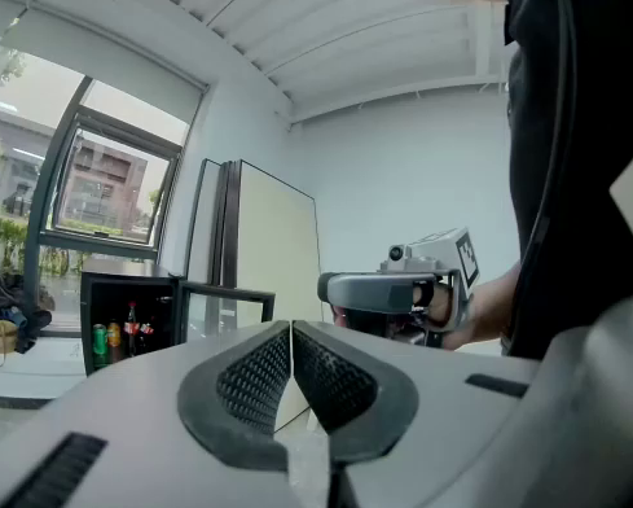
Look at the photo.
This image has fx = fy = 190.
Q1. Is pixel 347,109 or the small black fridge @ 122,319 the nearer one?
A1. The closer one is the small black fridge @ 122,319.

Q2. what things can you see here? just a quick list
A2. gripper jaws, open mini fridge, drinks, window, leaning panels, person holding a device

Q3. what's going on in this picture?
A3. a gripper with dark textured jaws is in the foreground of a white room, with a person holding another device on the right and an open black mini fridge with drinks by a window on the left.

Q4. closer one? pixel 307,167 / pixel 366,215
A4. Pixel 366,215 sits closer.

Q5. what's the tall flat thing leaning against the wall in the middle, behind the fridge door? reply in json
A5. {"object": "large cream-colored panel with a dark edge"}

